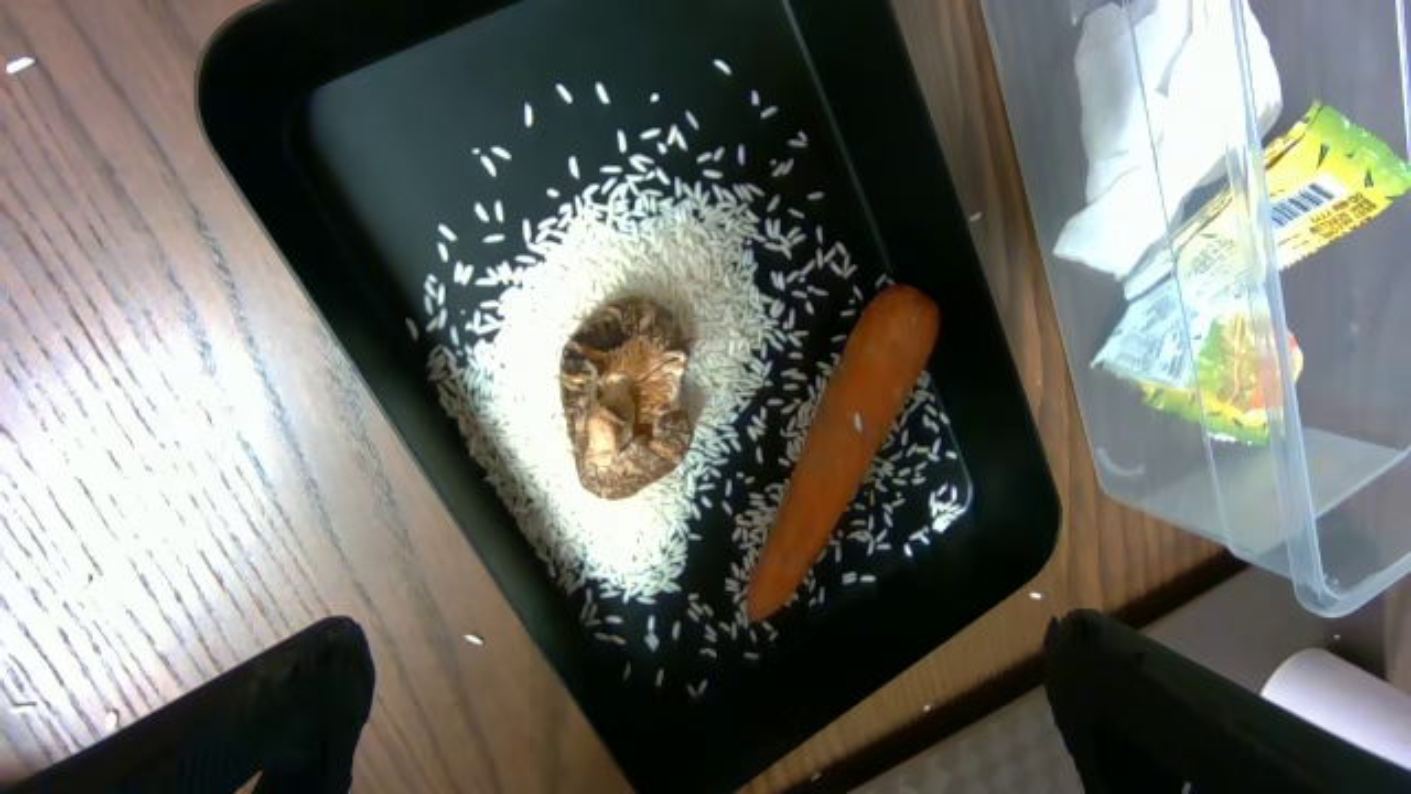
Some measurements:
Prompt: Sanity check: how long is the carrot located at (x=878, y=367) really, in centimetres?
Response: 13.5

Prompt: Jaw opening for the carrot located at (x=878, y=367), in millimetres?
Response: 24

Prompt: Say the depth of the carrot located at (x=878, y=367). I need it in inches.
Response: 9.9

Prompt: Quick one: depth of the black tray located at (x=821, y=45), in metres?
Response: 0.245

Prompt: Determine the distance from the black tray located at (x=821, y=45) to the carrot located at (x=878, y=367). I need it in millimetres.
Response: 112

